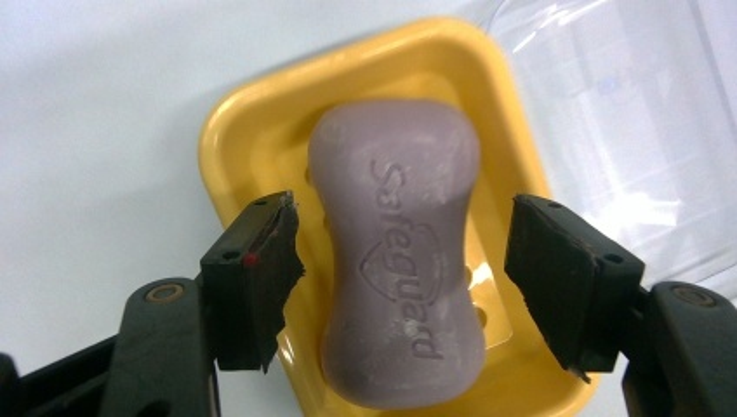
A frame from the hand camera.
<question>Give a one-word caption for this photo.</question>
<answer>Soap</answer>
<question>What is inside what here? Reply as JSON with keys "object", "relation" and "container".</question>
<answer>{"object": "purple bar", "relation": "in", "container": "yellow dish"}</answer>
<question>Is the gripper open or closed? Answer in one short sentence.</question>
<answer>The gripper is open.</answer>
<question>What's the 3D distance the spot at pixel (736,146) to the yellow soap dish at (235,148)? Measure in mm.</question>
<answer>194</answer>
